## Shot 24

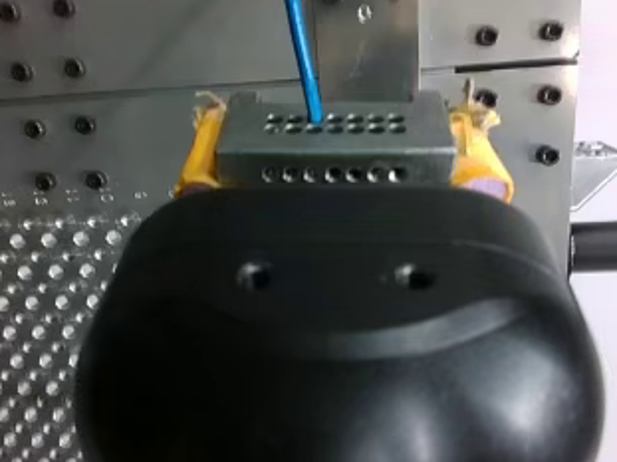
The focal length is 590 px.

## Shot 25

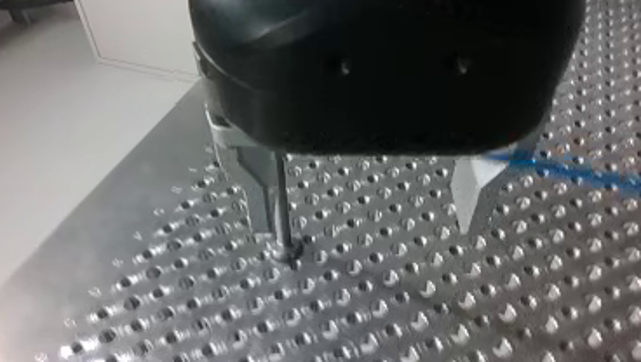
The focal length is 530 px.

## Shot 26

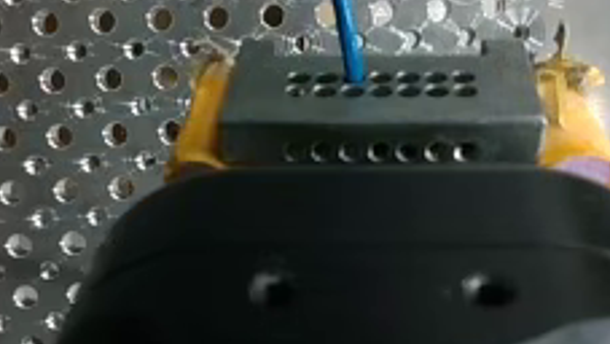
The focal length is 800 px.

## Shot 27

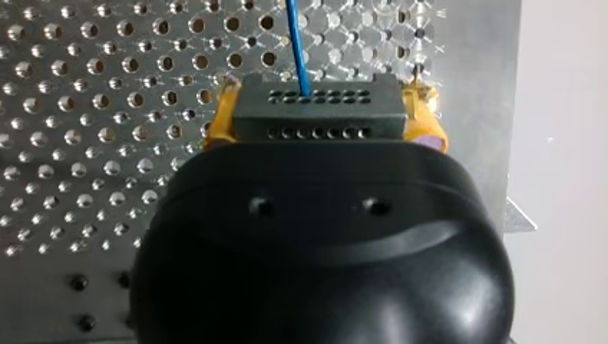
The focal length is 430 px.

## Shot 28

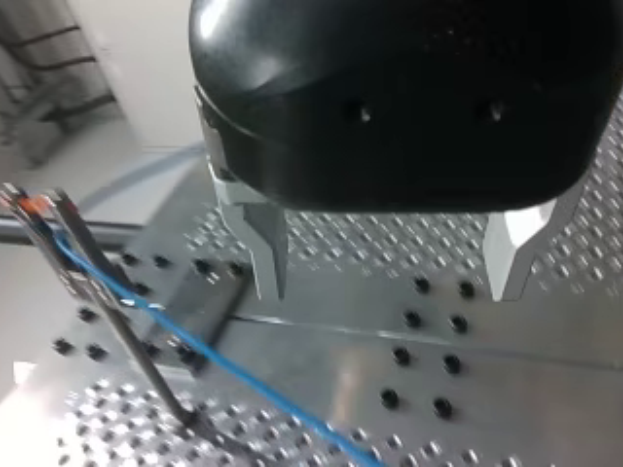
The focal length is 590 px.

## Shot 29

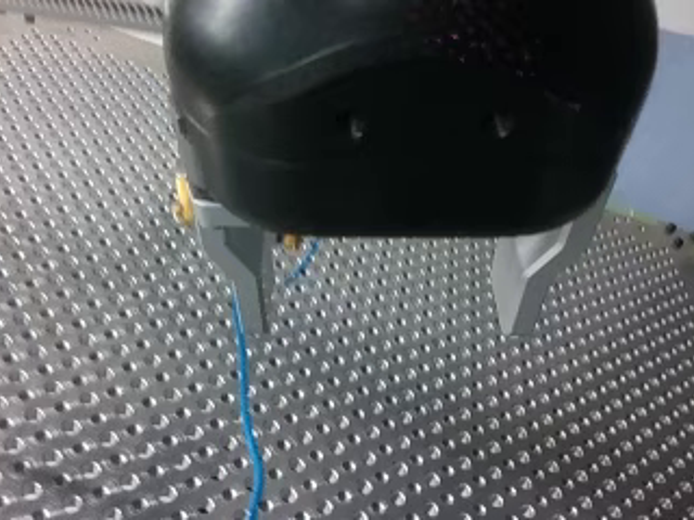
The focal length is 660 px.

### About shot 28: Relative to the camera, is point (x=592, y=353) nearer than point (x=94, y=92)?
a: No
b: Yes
b

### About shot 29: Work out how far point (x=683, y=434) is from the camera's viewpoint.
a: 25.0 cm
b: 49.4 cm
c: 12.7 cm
b

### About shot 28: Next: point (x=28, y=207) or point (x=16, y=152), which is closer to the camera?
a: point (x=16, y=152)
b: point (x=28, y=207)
b

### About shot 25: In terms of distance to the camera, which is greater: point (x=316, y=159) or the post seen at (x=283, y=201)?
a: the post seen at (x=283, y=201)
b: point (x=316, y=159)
b

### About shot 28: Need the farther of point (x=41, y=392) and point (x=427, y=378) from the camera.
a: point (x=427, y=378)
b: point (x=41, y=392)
b

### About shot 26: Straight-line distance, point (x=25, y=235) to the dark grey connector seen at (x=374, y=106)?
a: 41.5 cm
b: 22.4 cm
b

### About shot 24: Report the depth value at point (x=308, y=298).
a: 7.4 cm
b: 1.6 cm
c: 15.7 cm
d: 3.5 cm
a

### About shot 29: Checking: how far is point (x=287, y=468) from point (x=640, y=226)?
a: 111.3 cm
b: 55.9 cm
b

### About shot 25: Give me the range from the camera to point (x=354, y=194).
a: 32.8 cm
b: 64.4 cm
a

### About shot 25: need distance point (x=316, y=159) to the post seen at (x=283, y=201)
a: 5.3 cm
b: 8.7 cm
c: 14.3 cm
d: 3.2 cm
b

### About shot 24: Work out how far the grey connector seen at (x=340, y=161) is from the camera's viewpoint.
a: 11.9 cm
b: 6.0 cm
a

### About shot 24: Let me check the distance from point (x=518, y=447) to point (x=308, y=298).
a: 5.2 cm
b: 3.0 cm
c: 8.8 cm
b

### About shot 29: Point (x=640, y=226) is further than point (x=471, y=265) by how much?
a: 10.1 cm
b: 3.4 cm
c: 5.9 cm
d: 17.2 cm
d

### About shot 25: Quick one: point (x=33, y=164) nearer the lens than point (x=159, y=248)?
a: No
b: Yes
a

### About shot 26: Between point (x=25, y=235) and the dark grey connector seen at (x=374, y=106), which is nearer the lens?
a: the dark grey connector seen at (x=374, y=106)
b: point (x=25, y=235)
a

